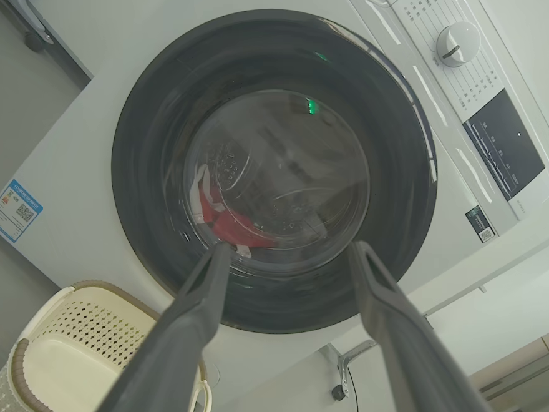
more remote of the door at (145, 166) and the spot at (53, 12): spot at (53, 12)
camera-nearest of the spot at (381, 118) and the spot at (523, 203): spot at (381, 118)
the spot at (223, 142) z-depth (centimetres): 40
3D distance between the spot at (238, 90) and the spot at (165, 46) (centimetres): 9
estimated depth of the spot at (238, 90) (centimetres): 35
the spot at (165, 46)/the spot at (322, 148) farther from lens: spot at (322, 148)
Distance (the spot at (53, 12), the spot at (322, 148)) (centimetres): 71
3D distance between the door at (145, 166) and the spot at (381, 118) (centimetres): 28
